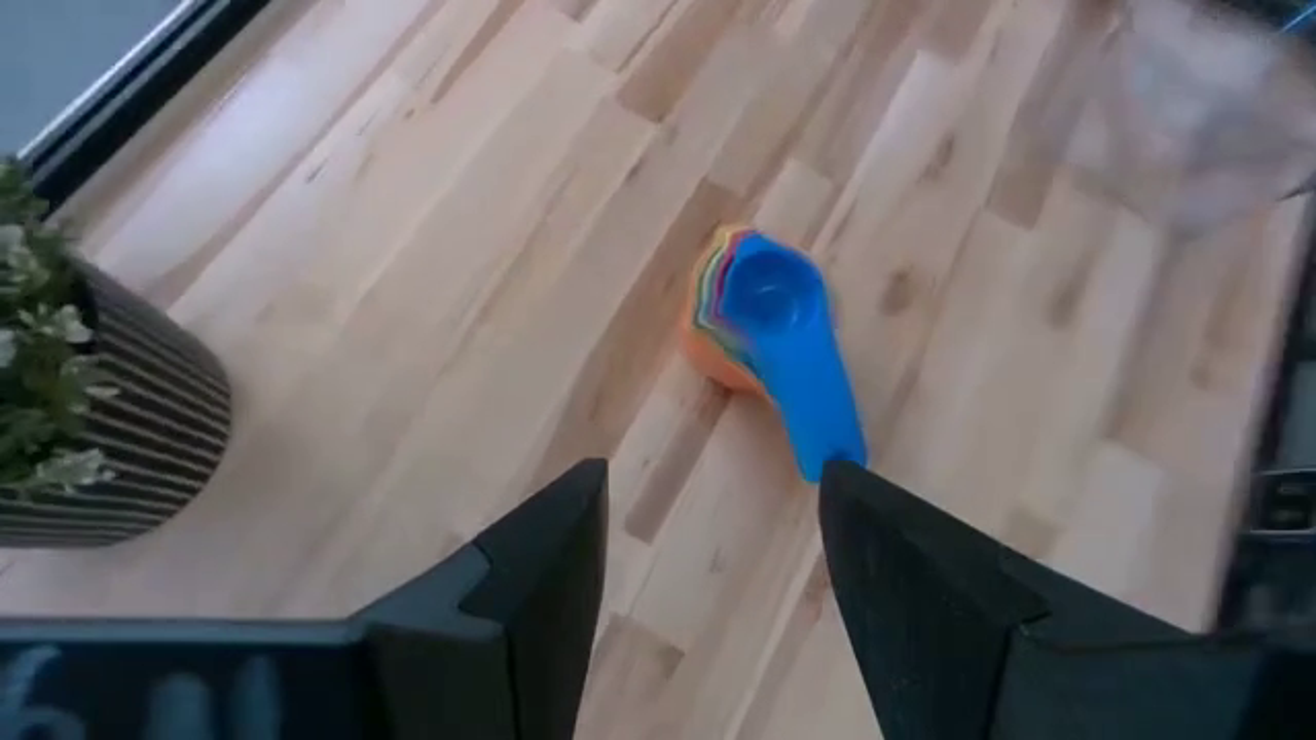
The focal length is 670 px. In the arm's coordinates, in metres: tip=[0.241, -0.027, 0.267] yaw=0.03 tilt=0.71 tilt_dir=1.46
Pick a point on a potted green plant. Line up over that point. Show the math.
Potted green plant: pixel (107, 387)
Where the gripper would land: (622, 580)
Gap right in the image: about -0.190 m
Gap up in the image: about 0.056 m
Image right, in the arm's axes = (cos(yaw), sin(yaw)) = (cos(0.03), sin(0.03)) = (1.000, 0.030)
Image up, in the arm's axes = (-sin(yaw), cos(yaw)) = (-0.030, 1.000)
Move = gap right * image right + gap up * image up = -0.190 * (1.000, 0.030) + 0.056 * (-0.030, 1.000) = (-0.192, 0.050) m
Target = tip + move = (0.241, -0.027) + (-0.192, 0.050) = (0.049, 0.023) m
Length of the move = sqrt((-0.192)^2 + 0.050^2) = 0.198 m
Already lined up (within 0.02 m)? 0.198 >= 0.02, so no
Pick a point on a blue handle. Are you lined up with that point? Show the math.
Blue handle: pixel (774, 301)
Where the gripper would land: (622, 580)
Gap right in the image: about 0.076 m
Gap up in the image: about 0.144 m
Image right, in the arm's axes = (cos(yaw), sin(yaw)) = (cos(0.03), sin(0.03)) = (1.000, 0.030)
Image up, in the arm's axes = (-sin(yaw), cos(yaw)) = (-0.030, 1.000)
Move = gap right * image right + gap up * image up = 0.076 * (1.000, 0.030) + 0.144 * (-0.030, 1.000) = (0.072, 0.146) m
Target = tip + move = (0.241, -0.027) + (0.072, 0.146) = (0.313, 0.119) m
Length of the move = sqrt(0.072^2 + 0.146^2) = 0.163 m
Lined up (within 0.02 m)? 0.163 >= 0.02, so no
